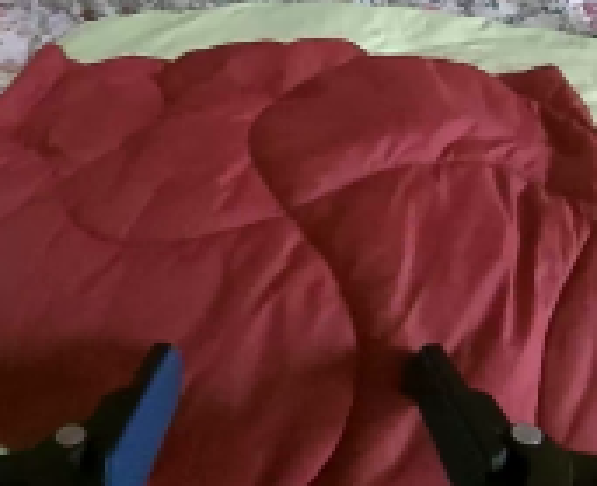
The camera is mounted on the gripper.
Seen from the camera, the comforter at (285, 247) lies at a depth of sixteen centimetres.
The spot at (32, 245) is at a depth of eighteen centimetres.
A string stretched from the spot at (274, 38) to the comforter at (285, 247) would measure thirty-eight centimetres.
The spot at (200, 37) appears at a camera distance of forty-seven centimetres.
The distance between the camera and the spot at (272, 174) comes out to nineteen centimetres.
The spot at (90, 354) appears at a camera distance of fourteen centimetres.
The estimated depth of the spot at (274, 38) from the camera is forty-five centimetres.
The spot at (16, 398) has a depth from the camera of fourteen centimetres.
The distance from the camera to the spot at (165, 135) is twenty-two centimetres.
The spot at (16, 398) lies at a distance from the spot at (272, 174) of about fifteen centimetres.
